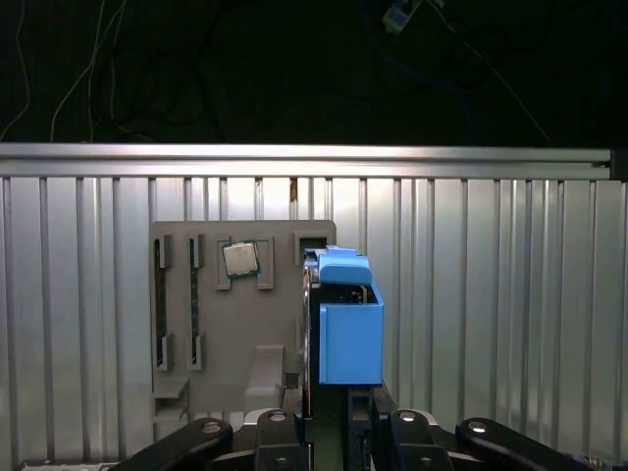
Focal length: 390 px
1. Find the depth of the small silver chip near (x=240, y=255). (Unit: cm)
I'd say 42.2 cm.
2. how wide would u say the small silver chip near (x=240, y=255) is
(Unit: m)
Just about 0.035 m.
